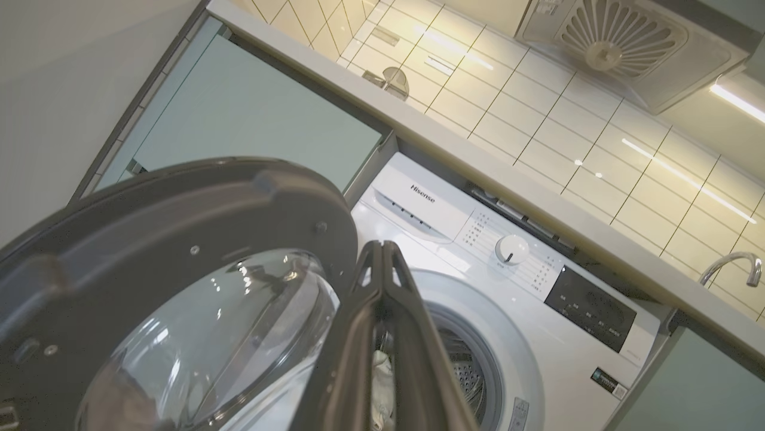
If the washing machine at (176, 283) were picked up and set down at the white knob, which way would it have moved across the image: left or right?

right

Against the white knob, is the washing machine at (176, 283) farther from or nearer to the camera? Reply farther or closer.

closer

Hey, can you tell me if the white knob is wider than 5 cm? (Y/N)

Y

